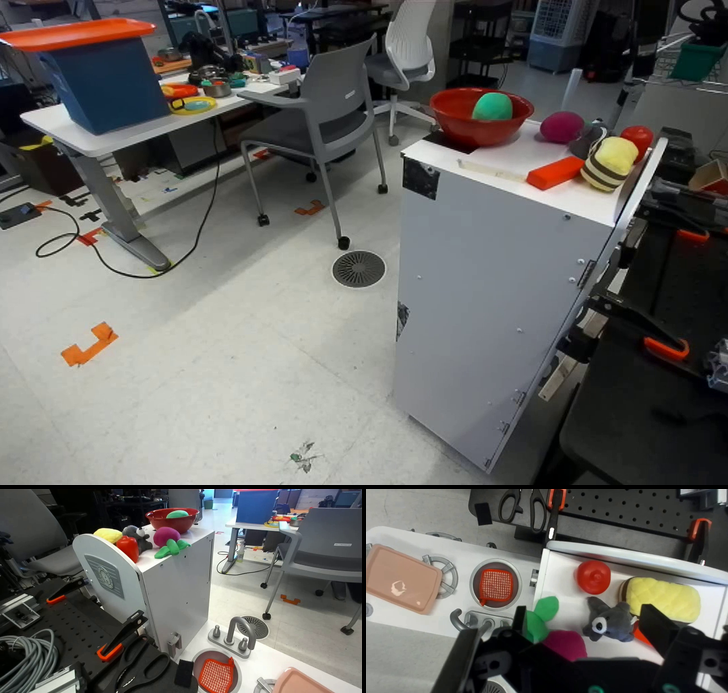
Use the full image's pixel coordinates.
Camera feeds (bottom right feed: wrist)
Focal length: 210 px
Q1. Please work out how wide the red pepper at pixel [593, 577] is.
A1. 0.038 metres.

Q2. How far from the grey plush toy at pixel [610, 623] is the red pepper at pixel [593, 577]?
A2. 0.054 metres.

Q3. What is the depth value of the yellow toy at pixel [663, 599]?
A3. 0.227 metres.

